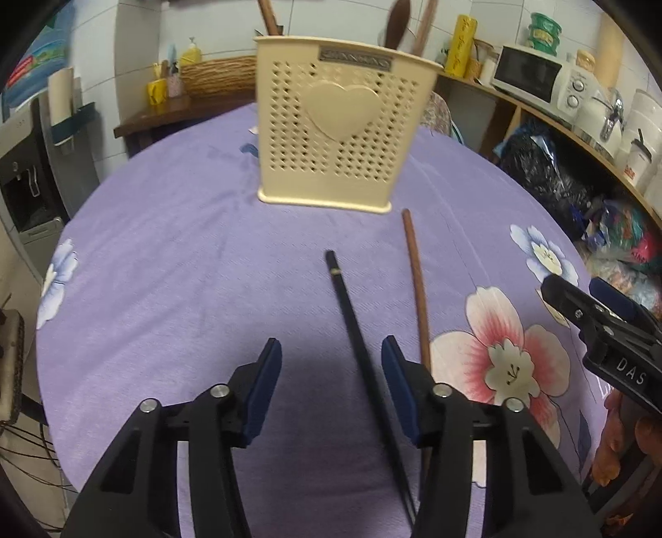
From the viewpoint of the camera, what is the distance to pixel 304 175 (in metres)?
0.213

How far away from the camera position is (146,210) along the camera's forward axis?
20.4 centimetres

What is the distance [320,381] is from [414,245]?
14.1cm

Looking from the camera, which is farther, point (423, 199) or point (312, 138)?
point (423, 199)

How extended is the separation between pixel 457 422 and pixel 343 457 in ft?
0.253

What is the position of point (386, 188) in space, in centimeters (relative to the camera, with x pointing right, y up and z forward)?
(5.2, 8.3, 22.4)

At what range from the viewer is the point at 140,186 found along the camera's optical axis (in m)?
0.231

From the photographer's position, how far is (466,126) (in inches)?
38.99

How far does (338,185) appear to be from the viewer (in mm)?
221

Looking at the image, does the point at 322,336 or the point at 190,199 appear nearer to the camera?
the point at 322,336

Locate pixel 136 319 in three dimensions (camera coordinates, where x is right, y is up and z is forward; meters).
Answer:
(-0.134, -0.029, 0.134)

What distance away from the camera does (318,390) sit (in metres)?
0.131

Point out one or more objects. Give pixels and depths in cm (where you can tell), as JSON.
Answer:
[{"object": "brown wooden chopstick", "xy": [416, 281], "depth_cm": 18.9}, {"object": "cream perforated utensil holder", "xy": [331, 124], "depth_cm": 17.2}, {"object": "purple flowered tablecloth", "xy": [186, 256], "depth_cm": 17.5}, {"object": "black chopstick", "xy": [351, 335], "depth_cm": 15.4}, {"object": "water dispenser", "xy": [29, 186]}]

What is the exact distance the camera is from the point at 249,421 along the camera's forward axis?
6.7cm

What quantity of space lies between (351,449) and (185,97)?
1081 mm

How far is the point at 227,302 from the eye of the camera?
0.515ft

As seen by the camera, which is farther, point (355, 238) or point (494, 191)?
point (494, 191)

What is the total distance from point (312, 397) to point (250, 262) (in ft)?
0.347
